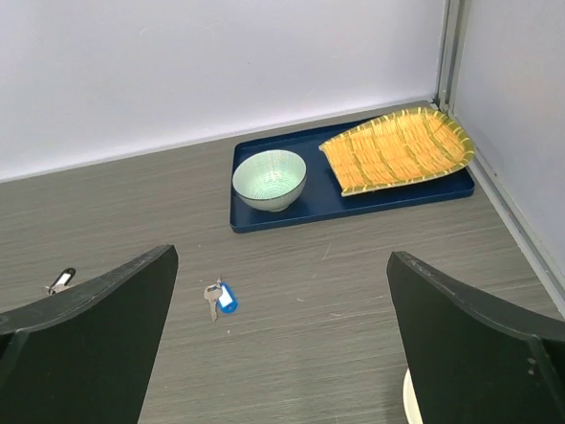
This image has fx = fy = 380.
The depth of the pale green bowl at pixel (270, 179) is 57.7 centimeters.
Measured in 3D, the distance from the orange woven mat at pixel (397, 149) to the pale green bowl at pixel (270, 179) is 20.9 centimeters.
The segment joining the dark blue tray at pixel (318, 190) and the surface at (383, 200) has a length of 10.0 centimeters.
